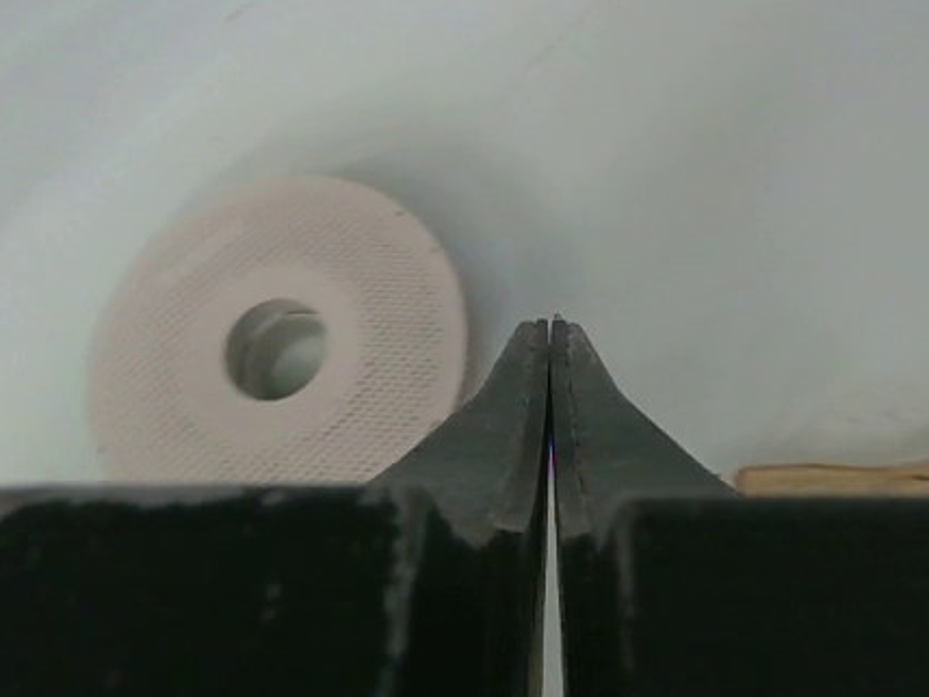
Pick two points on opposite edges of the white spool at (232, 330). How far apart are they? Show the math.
Physical size: about 19.8 cm
Opposite edges: (98, 330), (466, 330)
Size in pixels = 466 - 98 = 368 px
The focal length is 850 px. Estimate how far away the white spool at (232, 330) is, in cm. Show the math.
Distance from the camera = focal length * physical size / size in pixels = 850 * 19.8 / 368 = 45.7 cm
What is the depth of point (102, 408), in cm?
42.8
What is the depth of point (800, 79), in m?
0.553
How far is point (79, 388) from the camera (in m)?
0.502
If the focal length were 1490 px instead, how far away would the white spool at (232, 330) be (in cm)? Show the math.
Distance from the camera = focal length * physical size / size in pixels = 1490 * 19.8 / 368 = 80.2 cm
